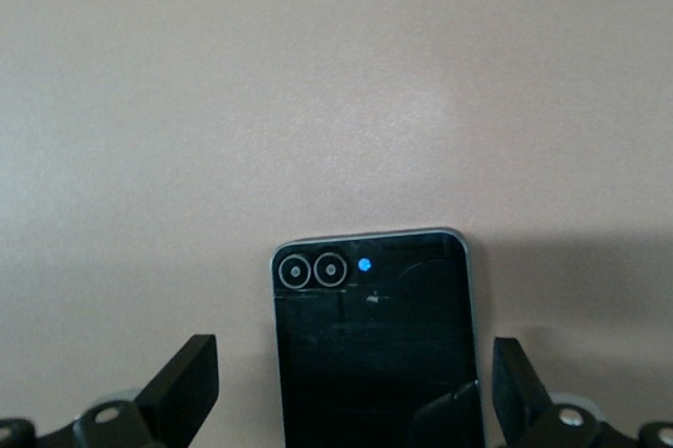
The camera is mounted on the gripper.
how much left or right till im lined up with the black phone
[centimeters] right: 0.6
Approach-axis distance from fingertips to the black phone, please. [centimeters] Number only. 1.1
